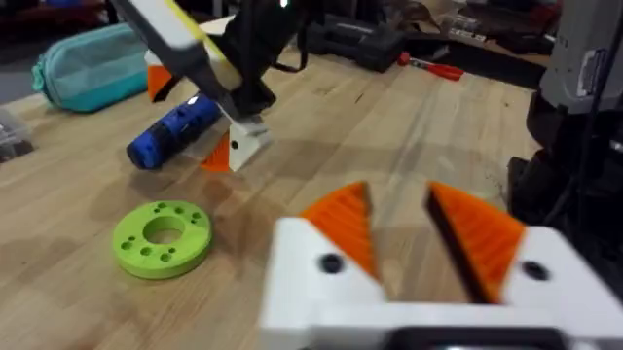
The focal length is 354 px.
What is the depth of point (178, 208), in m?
0.369
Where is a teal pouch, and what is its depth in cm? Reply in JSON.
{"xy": [89, 66], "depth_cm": 52.4}
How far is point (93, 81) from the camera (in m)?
0.530
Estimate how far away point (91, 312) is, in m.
0.291
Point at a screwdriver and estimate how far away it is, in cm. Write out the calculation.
Pixel: (176, 131)
Endpoints: (161, 116), (184, 146)
Size in the image = sqrt((184 - 161)^2 + (146 - 116)^2) = 38 px
Real size: about 4.8 cm
Depth = focal length * real size / size in the image = 354 * 4.8 / 38 = 44.7 cm
